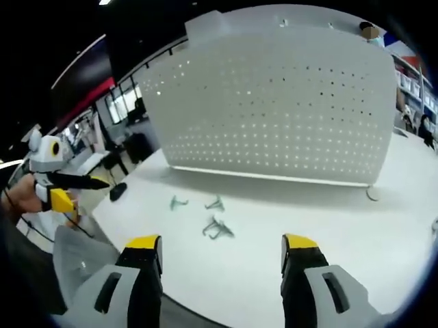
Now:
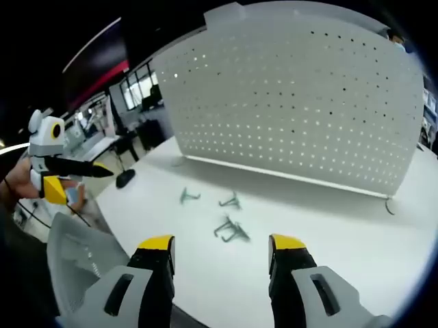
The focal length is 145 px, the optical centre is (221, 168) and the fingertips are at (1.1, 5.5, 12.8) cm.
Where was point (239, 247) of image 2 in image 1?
[225, 243]
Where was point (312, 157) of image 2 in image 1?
[294, 158]
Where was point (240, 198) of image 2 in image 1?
[223, 200]
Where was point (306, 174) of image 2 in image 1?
[289, 174]
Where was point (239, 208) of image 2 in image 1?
[223, 209]
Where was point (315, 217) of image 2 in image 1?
[298, 211]
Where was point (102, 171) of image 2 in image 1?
[100, 184]
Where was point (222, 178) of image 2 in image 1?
[208, 185]
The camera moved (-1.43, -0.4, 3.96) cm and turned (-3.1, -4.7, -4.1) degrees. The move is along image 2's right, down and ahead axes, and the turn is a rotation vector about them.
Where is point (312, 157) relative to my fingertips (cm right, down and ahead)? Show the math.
Match in image 1: (294, 158)
Lens distortion: too large to triangulate
Depth ~ 27.6 cm
Right of the camera ~ 20.1 cm
Down from the camera ~ -2.6 cm
Offset = (right, down, depth) - fingertips = (20.1, -2.6, 27.6) - (1.1, 5.5, 12.8) = (19.0, -8.1, 14.8) cm
Between the fingers? no
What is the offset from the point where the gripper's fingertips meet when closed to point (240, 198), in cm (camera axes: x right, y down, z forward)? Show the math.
Match in image 1: (223, 200)
Lens distortion: small
Corrected for the turn = (223, 200) rotated by (3.1, 4.7, 4.1) degrees = (233, 192)
Parallax in x = 233 - 240 = -7 px, too small to triangulate
Depth ~ 32.2 cm
Right of the camera = (x - centre x) * depth / focal length = (240 - 221) * 32.2 / 145 = 4.2 cm
Down from the camera = (y - centre y) * depth / focal length = (198 - 168) * 32.2 / 145 = 6.7 cm
Offset = (right, down, depth) - fingertips = (4.2, 6.7, 32.2) - (1.1, 5.5, 12.8) = (3.1, 1.2, 19.4) cm
Between the fingers? no
